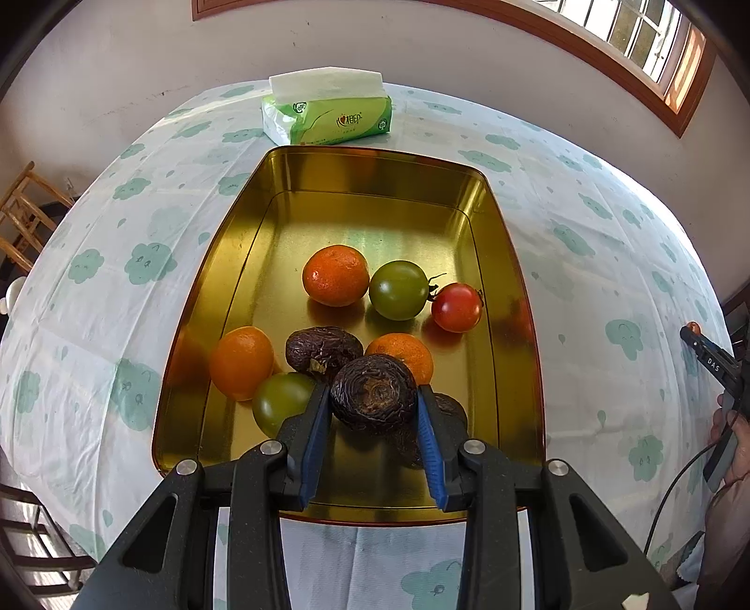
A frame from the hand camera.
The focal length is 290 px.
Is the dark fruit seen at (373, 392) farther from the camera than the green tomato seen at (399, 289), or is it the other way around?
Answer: The green tomato.
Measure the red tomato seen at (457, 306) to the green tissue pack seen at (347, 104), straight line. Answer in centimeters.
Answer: 25.0 centimeters.
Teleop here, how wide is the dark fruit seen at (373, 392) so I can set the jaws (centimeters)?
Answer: 3.4 centimeters.
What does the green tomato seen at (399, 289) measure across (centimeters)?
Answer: 3.5 centimeters.
